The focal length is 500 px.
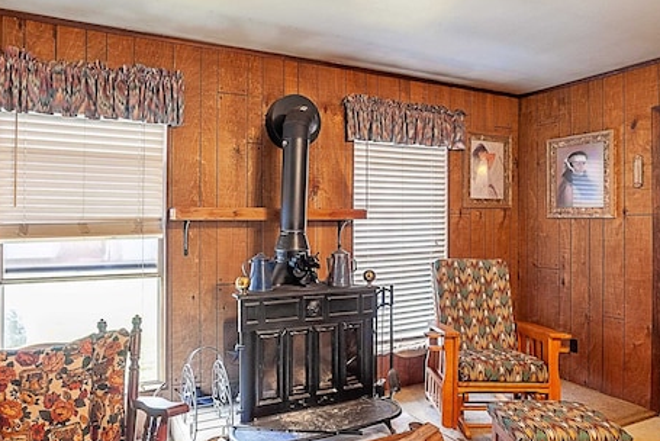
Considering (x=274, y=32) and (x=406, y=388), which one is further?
(x=406, y=388)

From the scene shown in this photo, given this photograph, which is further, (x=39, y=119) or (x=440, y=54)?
(x=440, y=54)

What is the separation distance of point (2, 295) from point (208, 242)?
1.23 meters

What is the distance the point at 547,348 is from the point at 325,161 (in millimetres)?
1997

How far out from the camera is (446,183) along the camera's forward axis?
14.5 feet

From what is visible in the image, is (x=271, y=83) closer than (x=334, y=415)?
No

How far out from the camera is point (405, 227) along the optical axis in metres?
4.22

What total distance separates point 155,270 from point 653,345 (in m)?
3.62

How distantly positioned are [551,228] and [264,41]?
9.79ft

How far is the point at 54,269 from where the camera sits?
2927 mm

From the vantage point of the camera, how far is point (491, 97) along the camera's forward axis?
4662 millimetres

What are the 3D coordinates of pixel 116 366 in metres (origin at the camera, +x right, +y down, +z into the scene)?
(-0.95, 0.65, 2.18)

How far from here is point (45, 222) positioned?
2.86 metres

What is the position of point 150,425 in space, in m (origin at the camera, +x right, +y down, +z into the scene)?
(-0.76, 0.87, 2.09)

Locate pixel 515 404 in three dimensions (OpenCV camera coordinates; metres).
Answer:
(1.01, 1.00, 2.80)

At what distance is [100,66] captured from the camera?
2.97m

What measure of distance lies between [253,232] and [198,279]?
50 cm

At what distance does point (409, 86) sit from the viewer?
418 cm

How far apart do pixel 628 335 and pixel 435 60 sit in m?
2.58

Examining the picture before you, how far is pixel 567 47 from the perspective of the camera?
3.47 meters

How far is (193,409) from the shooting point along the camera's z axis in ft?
9.81
